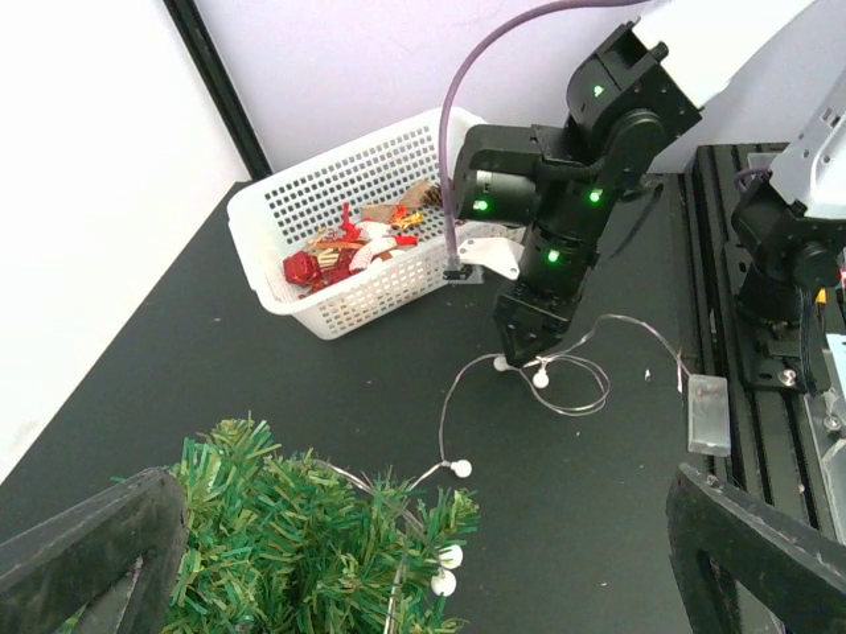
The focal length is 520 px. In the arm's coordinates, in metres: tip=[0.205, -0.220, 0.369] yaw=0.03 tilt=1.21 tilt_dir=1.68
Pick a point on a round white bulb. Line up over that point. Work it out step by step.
Round white bulb: at (444, 581)
Going straight down, the gripper lands: below the image
Offset right in the image ≈ -0.040 m
Offset up in the image ≈ 0.060 m
Image right, in the arm's axes = (cos(yaw), sin(yaw)) = (cos(0.03), sin(0.03)) = (1.000, 0.030)
Image up, in the arm's axes = (-sin(yaw), cos(yaw)) = (-0.030, 1.000)
Move = offset right × image right + offset up × image up = -0.040 × (1.000, 0.030) + 0.060 × (-0.030, 1.000) = (-0.042, 0.059) m
Goal = tip + move = (0.205, -0.220) + (-0.042, 0.059) = (0.163, -0.161) m
Distance to move = √((-0.042)² + 0.059²) = 0.072 m
Lined up before moving (within 0.02 m)? 0.072 ≥ 0.02, so no
